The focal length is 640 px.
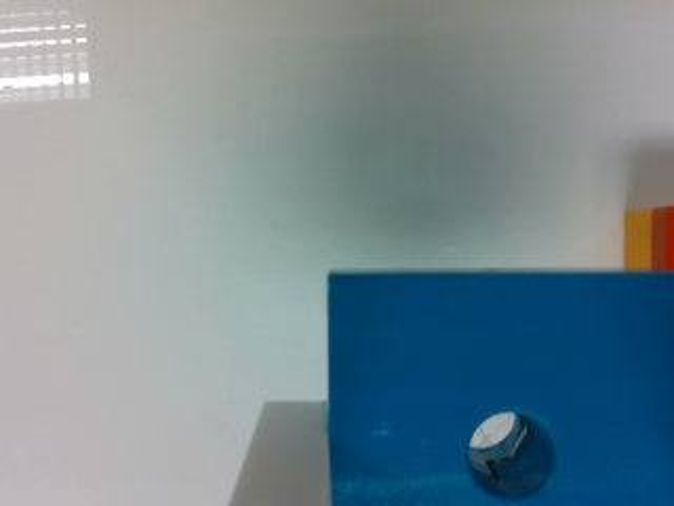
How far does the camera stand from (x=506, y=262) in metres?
0.228

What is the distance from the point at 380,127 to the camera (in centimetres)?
22.7

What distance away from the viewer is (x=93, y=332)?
0.231 metres

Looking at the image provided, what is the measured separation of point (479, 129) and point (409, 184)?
3.1cm

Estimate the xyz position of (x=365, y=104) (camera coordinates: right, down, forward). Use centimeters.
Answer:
(1.0, -5.2, 22.7)

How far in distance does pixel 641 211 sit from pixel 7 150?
0.218m

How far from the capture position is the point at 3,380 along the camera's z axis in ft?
0.760

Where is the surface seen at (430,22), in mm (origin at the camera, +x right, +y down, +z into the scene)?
(32, -80, 226)

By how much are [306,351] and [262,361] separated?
0.016 metres

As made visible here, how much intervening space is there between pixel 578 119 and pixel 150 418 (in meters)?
0.184

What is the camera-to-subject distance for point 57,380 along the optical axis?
0.760ft

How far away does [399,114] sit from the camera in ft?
0.745

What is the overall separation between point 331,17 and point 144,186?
3.48 inches

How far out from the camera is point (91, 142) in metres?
0.228

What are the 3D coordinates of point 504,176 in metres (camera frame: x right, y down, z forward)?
(0.058, -0.027, 0.227)

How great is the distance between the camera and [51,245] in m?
0.230

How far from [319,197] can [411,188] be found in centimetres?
3.3

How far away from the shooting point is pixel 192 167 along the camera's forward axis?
22.8cm
